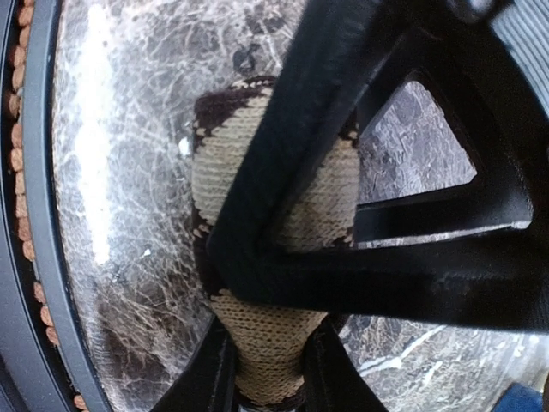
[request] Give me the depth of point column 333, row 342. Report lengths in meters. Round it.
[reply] 0.06 meters
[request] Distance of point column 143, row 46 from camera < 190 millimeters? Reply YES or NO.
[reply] YES
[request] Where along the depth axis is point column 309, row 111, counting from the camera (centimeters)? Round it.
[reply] 4 centimeters
